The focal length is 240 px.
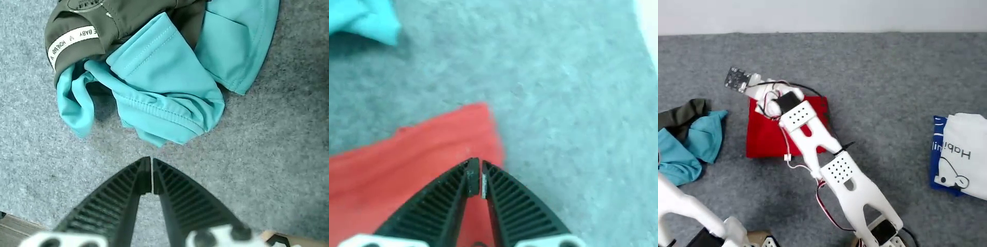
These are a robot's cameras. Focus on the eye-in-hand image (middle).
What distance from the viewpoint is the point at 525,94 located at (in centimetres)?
19.3

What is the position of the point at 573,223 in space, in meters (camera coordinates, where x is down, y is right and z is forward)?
(0.079, 0.064, 0.193)

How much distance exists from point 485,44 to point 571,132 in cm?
10.0

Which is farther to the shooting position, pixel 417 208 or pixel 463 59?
pixel 463 59

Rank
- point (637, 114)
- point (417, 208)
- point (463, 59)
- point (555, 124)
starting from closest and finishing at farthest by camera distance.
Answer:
point (417, 208)
point (463, 59)
point (555, 124)
point (637, 114)

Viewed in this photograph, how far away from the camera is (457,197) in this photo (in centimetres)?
10.1

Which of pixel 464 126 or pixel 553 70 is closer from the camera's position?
pixel 464 126

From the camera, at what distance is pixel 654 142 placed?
0.787ft

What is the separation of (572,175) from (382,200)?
141mm

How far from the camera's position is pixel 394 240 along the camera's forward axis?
0.236ft

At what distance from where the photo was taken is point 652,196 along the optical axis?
0.751 feet

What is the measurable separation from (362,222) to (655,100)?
0.276 metres

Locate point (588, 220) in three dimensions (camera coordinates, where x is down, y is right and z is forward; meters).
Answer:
(0.079, 0.077, 0.198)

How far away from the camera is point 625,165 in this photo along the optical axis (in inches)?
8.71

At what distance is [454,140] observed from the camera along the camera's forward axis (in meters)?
0.156

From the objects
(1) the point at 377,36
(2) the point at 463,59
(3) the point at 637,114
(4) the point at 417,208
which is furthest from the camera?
(3) the point at 637,114

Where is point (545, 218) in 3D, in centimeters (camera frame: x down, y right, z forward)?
(3.4, 1.9, 8.7)

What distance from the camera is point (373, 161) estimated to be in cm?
13.9

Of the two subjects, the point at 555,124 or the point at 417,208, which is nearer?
the point at 417,208

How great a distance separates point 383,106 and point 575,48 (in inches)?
6.52

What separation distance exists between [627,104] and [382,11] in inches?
8.58

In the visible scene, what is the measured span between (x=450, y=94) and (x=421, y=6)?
0.209 feet

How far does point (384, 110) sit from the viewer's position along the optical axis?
0.503ft
